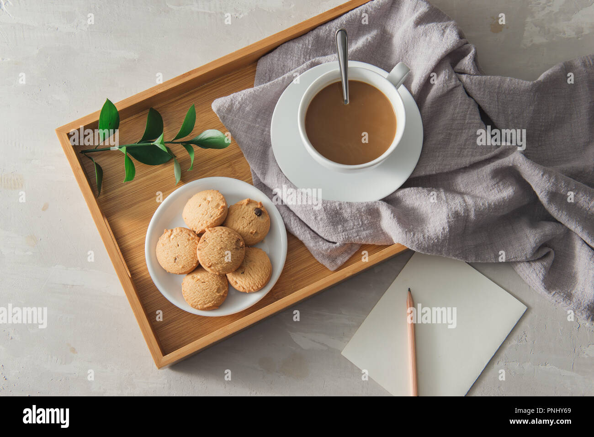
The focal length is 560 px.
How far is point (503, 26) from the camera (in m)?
0.64
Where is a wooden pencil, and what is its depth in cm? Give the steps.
Position in the image: (411, 347)
Endpoints: (409, 288), (415, 395)
Span in the image = √((415 − 409)² + (395 − 288)²) = 107 px
Real span ≈ 11.4 cm
Depth = focal length × real span / span in the image = 560 × 11.4 / 107 = 59.7 cm
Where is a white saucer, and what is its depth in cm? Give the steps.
Position in the image: (334, 179)
Endpoints: (270, 127), (414, 168)
Span in the image = √((414 − 270)² + (168 − 127)²) = 150 px
Real span ≈ 15.0 cm
Depth = focal length × real span / span in the image = 560 × 15.0 / 150 = 56.0 cm
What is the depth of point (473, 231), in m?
0.58
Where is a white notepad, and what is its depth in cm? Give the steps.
Position in the image: (435, 339)
Endpoints: (358, 366), (506, 292)
Span in the image = √((506 − 358)² + (366 − 292)²) = 165 px
Real span ≈ 18.0 cm
Depth = focal length × real span / span in the image = 560 × 18.0 / 165 = 61.1 cm
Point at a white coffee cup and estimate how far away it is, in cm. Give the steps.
Position in the image: (372, 80)
Endpoints: (305, 148), (409, 71)
Span in the image = √((409 − 305)² + (148 − 71)²) = 129 px
Real span ≈ 12.1 cm
Depth = focal length × real span / span in the image = 560 × 12.1 / 129 = 52.5 cm
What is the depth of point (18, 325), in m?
0.61
